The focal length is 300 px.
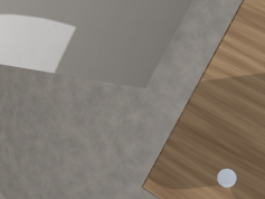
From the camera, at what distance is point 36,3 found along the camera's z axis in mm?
481

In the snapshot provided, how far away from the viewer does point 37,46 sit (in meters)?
0.540

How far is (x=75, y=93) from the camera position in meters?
1.263

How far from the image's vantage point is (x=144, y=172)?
1.129m

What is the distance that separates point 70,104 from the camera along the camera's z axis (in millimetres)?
1271

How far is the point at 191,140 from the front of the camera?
269 mm

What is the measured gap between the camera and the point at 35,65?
1.844ft

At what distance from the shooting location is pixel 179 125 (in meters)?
0.274

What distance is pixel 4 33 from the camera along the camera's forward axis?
17.96 inches
